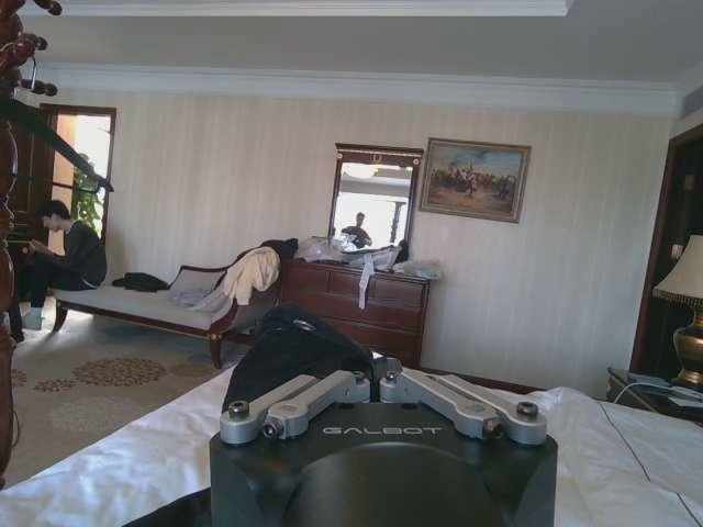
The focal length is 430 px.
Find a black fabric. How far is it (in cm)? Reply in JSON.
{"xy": [143, 282], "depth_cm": 408.9}
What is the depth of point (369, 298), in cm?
329.1
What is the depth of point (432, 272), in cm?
319.4
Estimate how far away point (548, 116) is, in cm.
339.3
